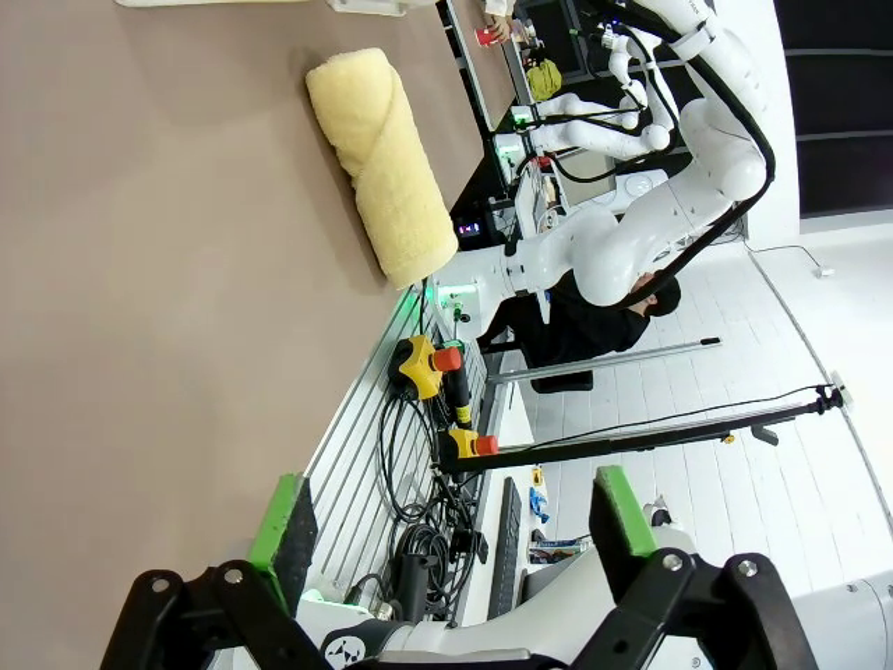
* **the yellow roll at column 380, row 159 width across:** 7.0 cm.
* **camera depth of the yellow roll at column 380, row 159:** 41.0 cm.
